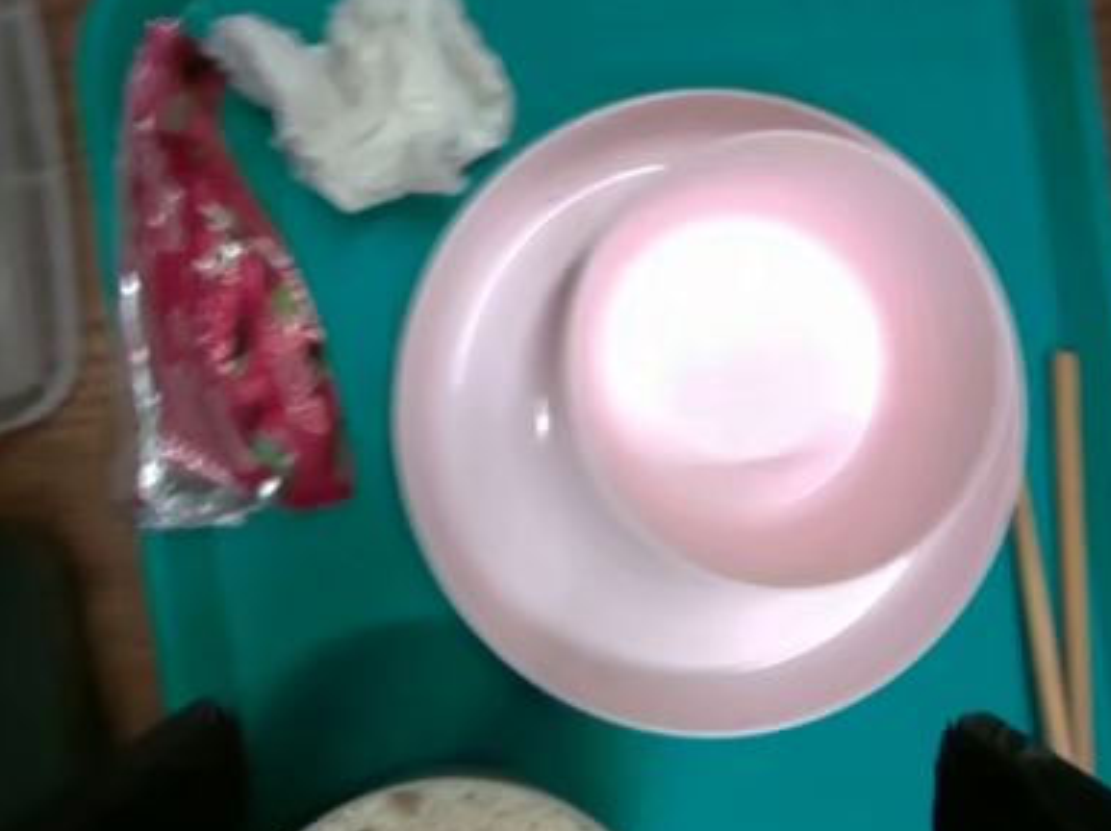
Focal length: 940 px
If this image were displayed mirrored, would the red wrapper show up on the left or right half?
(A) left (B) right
B
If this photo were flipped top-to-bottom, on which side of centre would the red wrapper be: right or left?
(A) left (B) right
A
